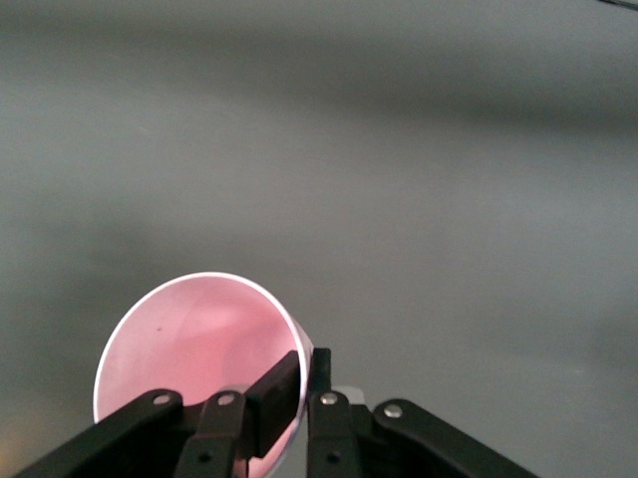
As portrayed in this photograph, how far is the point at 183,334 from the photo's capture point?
0.20 meters

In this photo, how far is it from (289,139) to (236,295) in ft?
1.15

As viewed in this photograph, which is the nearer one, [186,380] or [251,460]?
[251,460]

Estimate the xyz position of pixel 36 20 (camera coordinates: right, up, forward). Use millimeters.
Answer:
(-397, 307, 533)

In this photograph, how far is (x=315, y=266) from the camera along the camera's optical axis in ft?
1.77

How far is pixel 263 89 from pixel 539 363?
0.52 metres

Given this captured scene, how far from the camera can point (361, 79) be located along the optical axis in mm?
487

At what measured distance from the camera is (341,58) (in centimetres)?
48.6

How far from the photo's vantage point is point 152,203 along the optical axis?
556 mm

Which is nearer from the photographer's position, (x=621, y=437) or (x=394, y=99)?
(x=394, y=99)

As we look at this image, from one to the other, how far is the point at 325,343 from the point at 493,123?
36.7 centimetres

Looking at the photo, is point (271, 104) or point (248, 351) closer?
point (248, 351)

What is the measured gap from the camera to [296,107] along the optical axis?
504 millimetres

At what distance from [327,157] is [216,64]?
193 millimetres

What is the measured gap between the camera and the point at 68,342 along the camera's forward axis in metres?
0.62

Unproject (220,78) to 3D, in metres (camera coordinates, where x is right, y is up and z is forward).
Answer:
(-0.134, 0.217, 0.512)

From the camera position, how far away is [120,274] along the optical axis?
0.58 m
